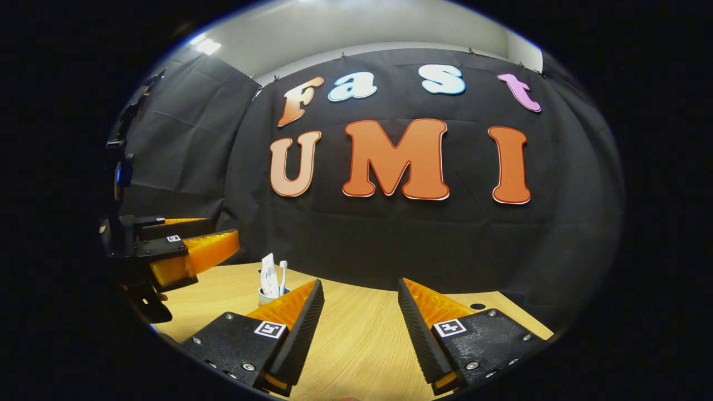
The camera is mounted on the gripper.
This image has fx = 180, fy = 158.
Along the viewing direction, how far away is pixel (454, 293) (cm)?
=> 49.7
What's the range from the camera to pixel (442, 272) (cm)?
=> 51.5
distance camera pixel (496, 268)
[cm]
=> 44.3
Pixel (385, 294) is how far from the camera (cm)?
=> 54.9
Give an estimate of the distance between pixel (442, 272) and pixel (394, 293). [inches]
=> 7.4
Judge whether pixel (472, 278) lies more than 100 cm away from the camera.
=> no
